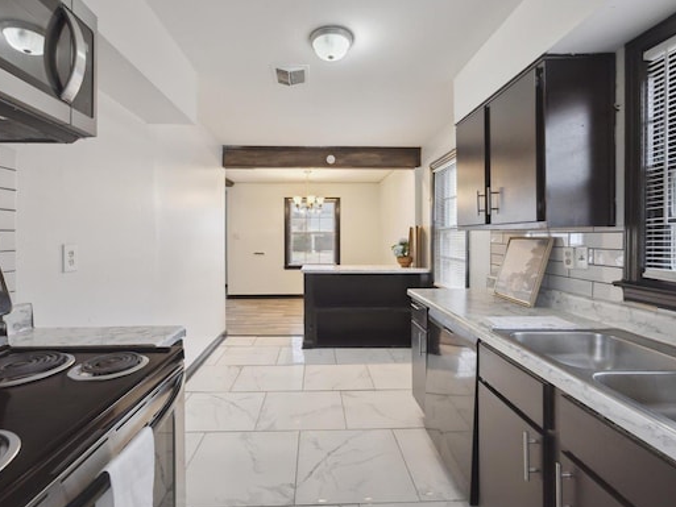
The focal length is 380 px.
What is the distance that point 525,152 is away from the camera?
6.16 feet

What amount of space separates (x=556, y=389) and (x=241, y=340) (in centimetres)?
406

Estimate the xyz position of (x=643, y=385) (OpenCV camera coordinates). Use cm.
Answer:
(86, 37, 113)

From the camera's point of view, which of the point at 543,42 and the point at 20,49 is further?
the point at 543,42

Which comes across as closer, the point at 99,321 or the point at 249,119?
the point at 99,321

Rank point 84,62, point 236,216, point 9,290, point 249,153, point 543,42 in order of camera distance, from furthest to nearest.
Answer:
point 236,216, point 249,153, point 543,42, point 9,290, point 84,62

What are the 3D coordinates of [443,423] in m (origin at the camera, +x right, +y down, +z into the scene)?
(0.57, 0.93, 2.11)

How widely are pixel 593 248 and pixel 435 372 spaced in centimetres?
103

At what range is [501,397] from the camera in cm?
150

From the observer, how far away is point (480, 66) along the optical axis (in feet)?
7.80

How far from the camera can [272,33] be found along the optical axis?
6.98 feet

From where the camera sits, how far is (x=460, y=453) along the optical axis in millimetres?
1874

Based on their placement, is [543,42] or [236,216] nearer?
[543,42]

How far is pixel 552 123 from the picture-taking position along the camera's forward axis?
174cm

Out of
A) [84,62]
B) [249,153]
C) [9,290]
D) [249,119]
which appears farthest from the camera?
[249,153]

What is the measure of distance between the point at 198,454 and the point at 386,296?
2.86 metres

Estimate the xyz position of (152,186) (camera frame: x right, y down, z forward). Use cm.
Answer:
(-131, -47, 265)

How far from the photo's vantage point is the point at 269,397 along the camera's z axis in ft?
9.92

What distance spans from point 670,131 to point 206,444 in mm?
2764

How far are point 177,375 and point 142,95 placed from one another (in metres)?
1.61

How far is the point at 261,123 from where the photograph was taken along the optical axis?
12.4 ft

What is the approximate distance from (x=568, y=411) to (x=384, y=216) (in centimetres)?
665

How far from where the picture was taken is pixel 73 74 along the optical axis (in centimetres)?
106
